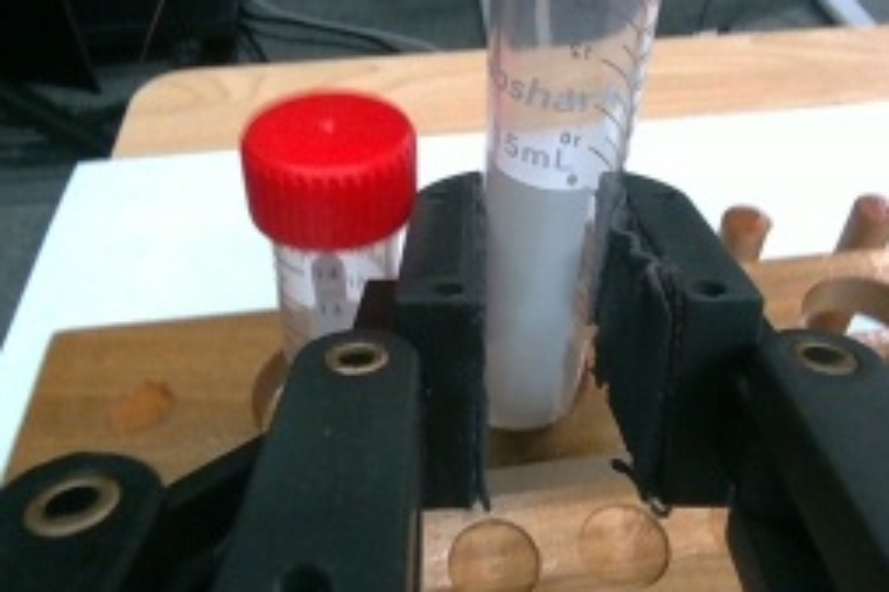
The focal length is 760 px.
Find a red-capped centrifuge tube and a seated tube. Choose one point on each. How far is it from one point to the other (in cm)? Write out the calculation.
Red-capped centrifuge tube: at (565, 127), depth ~ 7.6 cm
Seated tube: at (330, 215), depth ~ 7.9 cm
Offset in the image plane ~ 2.5 cm
Depth offset = 7.9 - 7.6 = 0.3 cm
Distance = sqrt(offset in the image plane**2 + depth offset**2) = sqrt(2.5**2 + 0.3**2) = 2.5 cm
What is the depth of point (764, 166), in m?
0.29
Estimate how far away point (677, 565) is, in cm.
16.9
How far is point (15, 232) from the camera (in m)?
1.16
